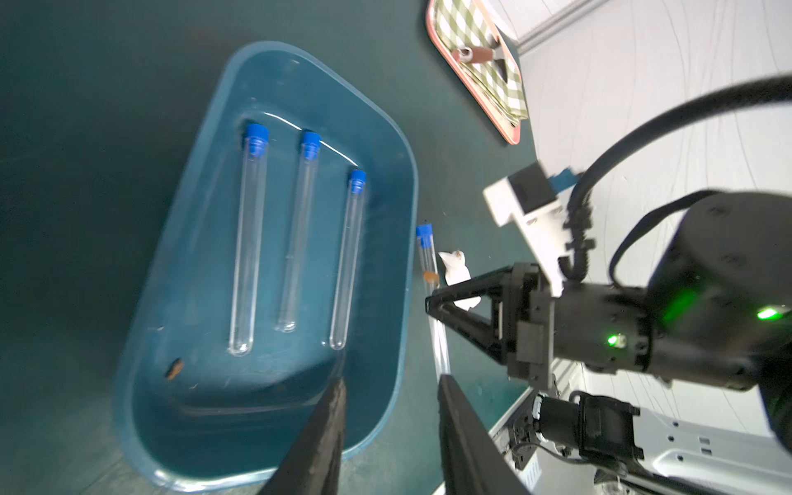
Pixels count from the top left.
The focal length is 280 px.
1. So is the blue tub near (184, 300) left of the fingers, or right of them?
To center on the blue tub near (184, 300), the arm must translate left.
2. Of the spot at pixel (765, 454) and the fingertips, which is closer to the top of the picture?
The fingertips are closer to the top edge than the spot at pixel (765, 454).
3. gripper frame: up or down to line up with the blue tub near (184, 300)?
For pointing at the blue tub near (184, 300), the required vertical shift in the tool frame is down.
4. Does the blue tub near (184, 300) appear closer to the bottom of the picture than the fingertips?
No.
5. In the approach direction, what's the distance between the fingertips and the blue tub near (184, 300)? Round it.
The fingertips would draw level with the blue tub near (184, 300) after a forward move of 8 centimetres.
